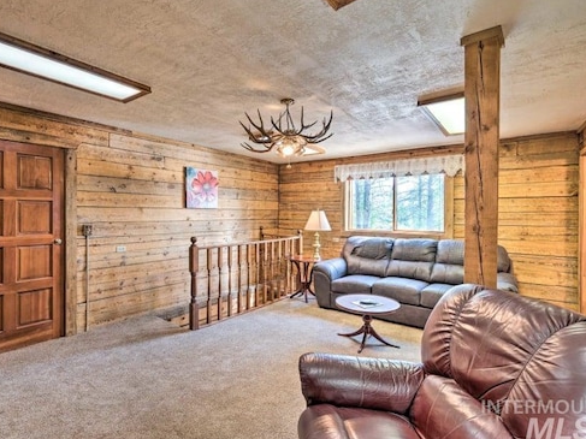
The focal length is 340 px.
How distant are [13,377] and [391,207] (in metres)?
5.15

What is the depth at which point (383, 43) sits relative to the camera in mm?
2080

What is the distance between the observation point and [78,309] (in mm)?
3520

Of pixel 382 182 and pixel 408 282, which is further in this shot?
pixel 382 182

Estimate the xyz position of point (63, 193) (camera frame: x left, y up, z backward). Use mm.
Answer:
(2448, 280, -3398)

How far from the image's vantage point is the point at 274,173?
6565mm

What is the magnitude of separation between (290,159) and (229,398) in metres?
4.48

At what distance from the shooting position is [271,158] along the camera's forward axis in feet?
19.7

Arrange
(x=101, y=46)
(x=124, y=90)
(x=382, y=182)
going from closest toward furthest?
1. (x=101, y=46)
2. (x=124, y=90)
3. (x=382, y=182)

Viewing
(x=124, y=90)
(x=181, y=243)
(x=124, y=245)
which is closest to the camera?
(x=124, y=90)

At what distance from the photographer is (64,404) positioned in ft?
7.09

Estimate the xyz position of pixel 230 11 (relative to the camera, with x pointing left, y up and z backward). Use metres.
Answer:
(0.32, 1.03, -1.68)

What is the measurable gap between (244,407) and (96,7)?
249 centimetres

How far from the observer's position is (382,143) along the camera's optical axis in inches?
194

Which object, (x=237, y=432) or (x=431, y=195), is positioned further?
(x=431, y=195)

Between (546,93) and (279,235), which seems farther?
(279,235)

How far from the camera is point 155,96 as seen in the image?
2.87 metres

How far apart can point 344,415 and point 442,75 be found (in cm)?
233

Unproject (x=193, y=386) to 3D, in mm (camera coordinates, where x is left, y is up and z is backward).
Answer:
(760, -1265, -2483)

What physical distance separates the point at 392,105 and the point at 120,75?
7.63ft

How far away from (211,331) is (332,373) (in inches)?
93.6

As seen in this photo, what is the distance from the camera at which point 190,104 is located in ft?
10.1

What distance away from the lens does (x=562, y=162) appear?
4385 mm
